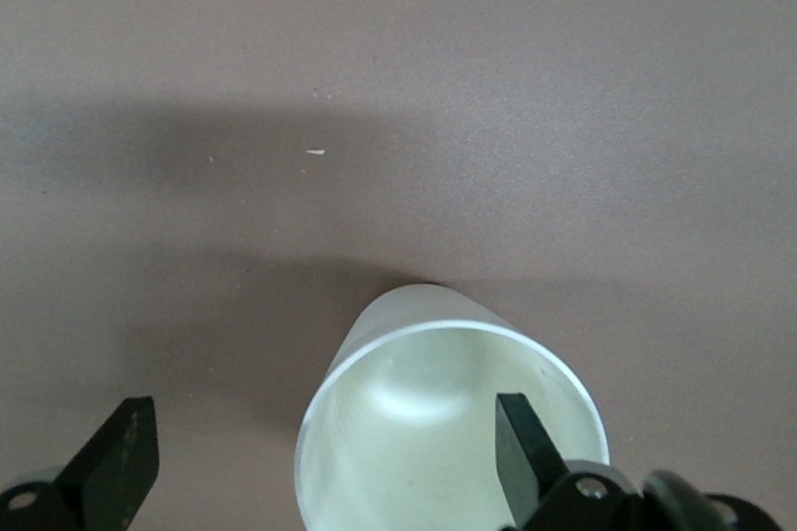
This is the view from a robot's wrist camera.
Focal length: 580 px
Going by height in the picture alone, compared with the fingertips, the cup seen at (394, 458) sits lower.
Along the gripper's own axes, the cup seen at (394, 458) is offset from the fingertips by 0.022 metres right, 0.032 metres down and 0.025 metres forward.
